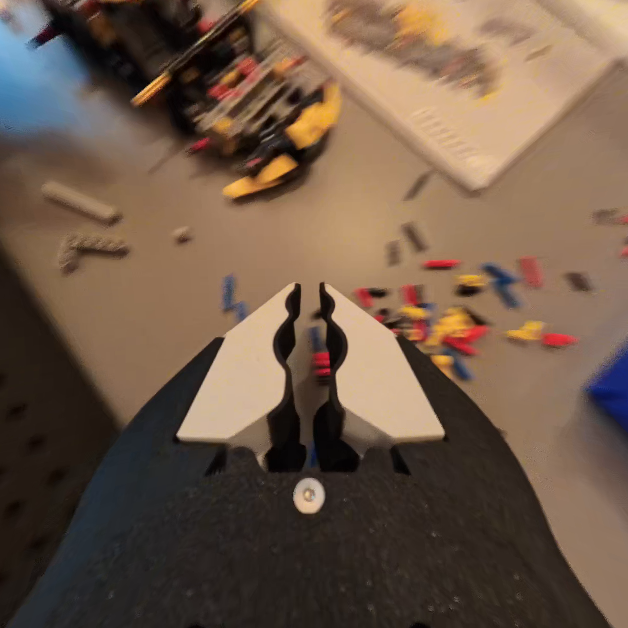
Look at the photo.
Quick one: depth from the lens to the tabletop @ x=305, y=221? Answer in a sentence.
Seen from the camera, the tabletop @ x=305, y=221 lies at a depth of 196 mm.

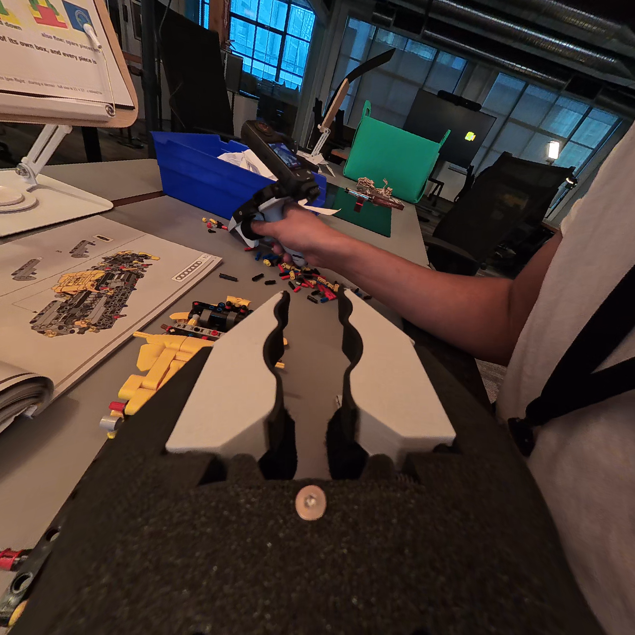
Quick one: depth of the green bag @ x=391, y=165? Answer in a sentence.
Seen from the camera, the green bag @ x=391, y=165 lies at a depth of 1244 mm.

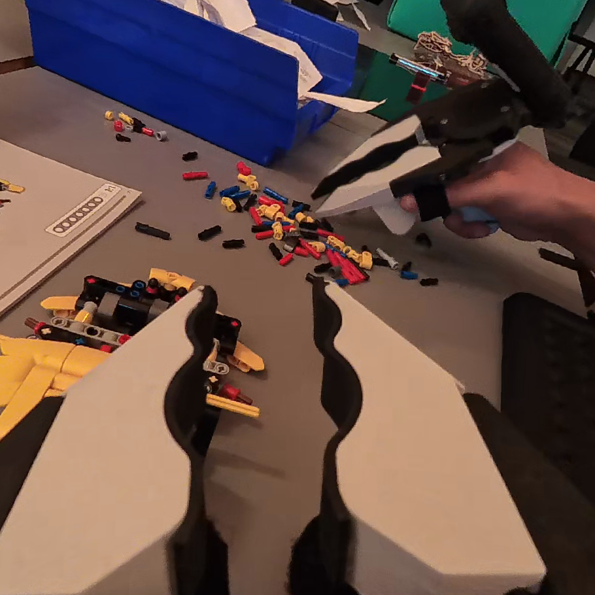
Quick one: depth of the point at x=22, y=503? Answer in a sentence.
Seen from the camera, the point at x=22, y=503 lies at a depth of 70 mm.

